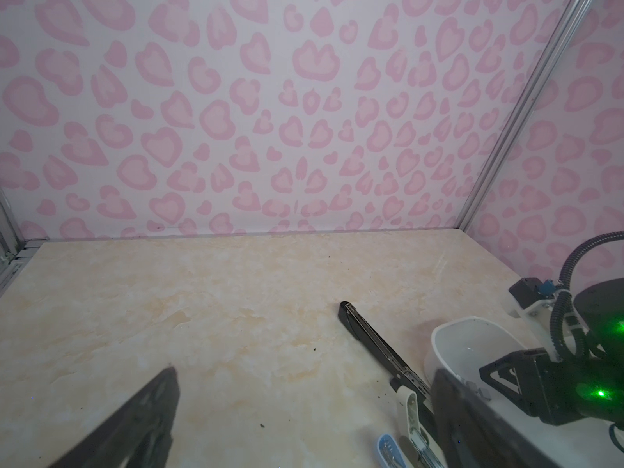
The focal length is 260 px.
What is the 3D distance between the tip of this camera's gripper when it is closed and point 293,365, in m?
0.34

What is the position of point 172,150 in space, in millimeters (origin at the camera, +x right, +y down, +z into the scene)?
(-289, -161, 531)

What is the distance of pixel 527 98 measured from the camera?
721mm

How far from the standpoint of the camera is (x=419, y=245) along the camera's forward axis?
0.76 m

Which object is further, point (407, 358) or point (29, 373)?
point (407, 358)

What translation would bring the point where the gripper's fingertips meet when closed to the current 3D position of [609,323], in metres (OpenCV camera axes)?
(0.263, 0.022, 0.145)

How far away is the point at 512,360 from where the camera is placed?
0.34m

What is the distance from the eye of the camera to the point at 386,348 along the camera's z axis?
43.1 centimetres

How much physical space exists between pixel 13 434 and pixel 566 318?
62.3 centimetres

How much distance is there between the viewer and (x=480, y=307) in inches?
23.31

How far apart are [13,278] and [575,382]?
81.1 centimetres

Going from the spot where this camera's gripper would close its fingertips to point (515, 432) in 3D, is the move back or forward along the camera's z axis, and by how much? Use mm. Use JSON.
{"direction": "back", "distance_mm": 28}

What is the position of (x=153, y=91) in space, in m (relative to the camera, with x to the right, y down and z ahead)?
(-0.293, -0.247, 0.472)

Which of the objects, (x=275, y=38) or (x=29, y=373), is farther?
(x=275, y=38)

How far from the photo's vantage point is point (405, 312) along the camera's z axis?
1.766ft

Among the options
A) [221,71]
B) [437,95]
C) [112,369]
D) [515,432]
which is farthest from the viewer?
[437,95]

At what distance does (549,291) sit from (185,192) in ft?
2.13

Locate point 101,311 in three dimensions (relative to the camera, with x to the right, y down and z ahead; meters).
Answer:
(-0.342, 0.118, 0.412)

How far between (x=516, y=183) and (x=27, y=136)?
3.762 ft

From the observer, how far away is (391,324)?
50.6 centimetres

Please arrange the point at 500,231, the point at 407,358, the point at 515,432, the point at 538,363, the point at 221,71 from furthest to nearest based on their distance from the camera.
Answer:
the point at 500,231 → the point at 221,71 → the point at 407,358 → the point at 538,363 → the point at 515,432

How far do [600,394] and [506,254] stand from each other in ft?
2.06

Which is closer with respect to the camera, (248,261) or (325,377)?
(325,377)

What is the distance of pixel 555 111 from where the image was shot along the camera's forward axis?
2.261 ft

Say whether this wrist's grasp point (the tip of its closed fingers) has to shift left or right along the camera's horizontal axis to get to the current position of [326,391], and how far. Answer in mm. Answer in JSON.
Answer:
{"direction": "right", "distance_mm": 24}

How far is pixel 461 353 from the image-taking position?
0.47 meters

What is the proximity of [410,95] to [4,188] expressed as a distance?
863 mm
